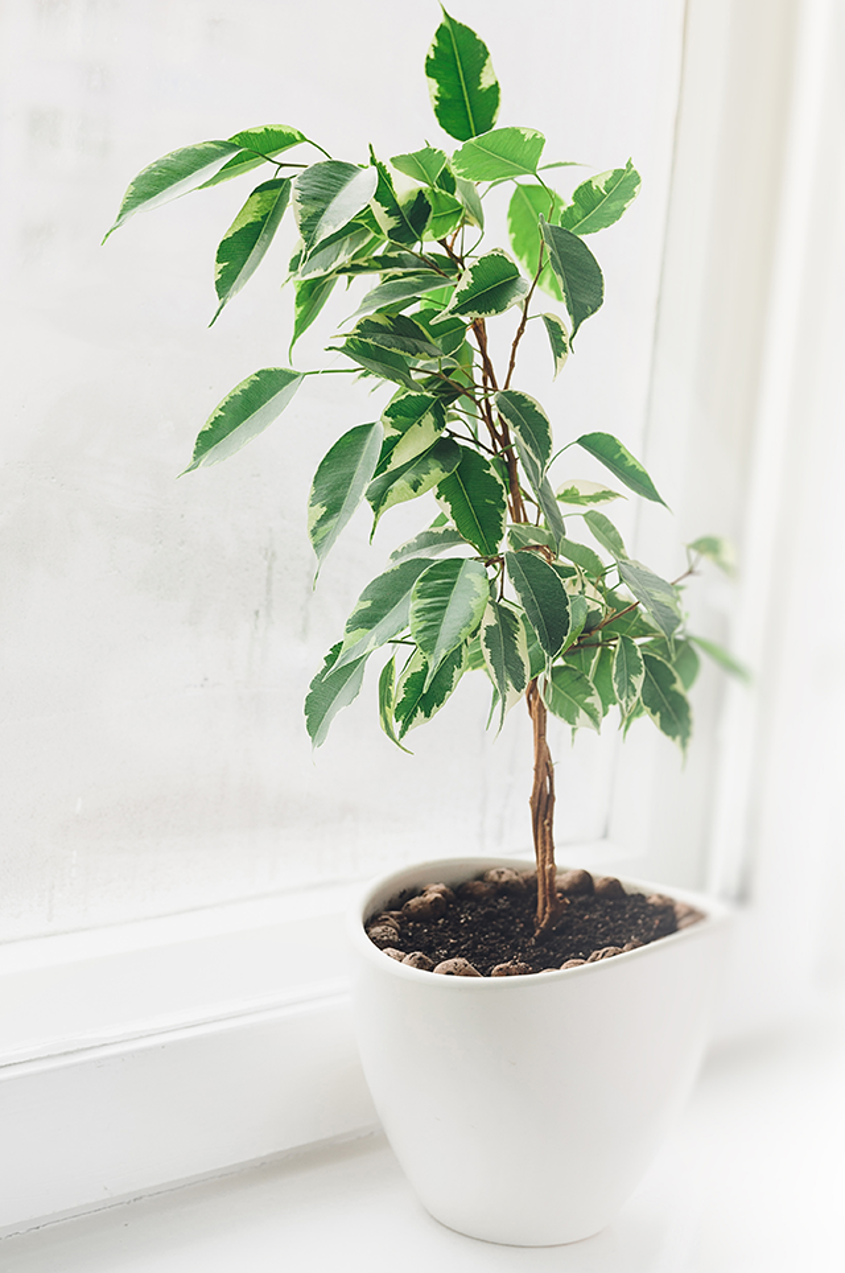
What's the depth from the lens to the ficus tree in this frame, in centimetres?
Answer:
~60.1 centimetres.
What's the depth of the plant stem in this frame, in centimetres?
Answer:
~64.9 centimetres.
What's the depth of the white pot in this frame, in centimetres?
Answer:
~57.6 centimetres.
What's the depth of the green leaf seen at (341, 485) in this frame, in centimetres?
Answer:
~55.8 centimetres.
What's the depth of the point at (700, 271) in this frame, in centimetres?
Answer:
~82.0 centimetres.
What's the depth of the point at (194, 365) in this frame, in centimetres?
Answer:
~67.9 centimetres.
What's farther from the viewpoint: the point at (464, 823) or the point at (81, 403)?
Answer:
The point at (464, 823).
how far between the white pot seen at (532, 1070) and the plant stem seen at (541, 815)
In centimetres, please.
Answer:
~12.1 centimetres.
